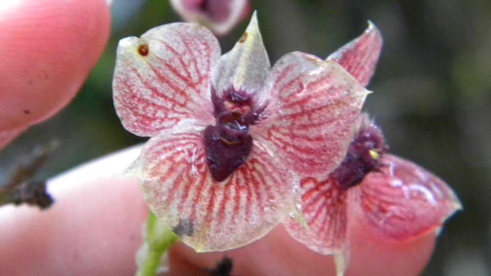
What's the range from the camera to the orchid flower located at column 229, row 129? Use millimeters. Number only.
58
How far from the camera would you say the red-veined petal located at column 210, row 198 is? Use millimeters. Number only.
58
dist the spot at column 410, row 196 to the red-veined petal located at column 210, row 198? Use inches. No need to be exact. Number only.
1
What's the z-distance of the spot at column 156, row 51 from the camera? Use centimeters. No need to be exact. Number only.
6
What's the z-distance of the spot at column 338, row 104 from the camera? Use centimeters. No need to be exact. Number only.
6
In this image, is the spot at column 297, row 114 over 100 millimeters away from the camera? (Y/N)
N
